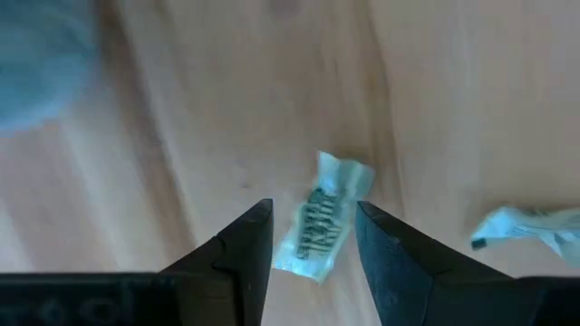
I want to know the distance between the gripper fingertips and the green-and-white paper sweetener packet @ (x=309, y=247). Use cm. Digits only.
3.1
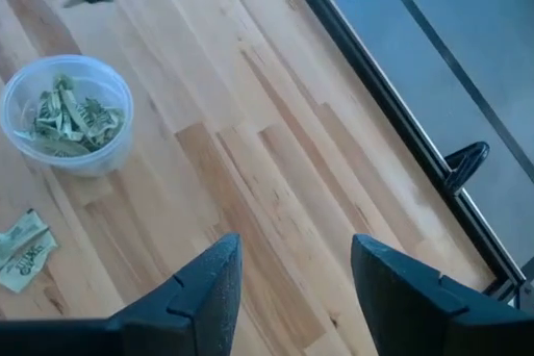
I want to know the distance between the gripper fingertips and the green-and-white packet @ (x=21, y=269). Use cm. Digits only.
33.5
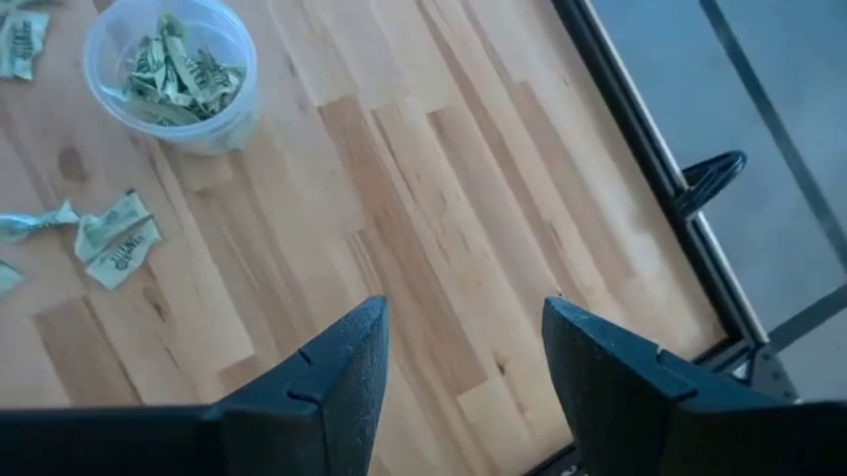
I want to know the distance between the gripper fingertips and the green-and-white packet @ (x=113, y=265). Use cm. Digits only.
34.7
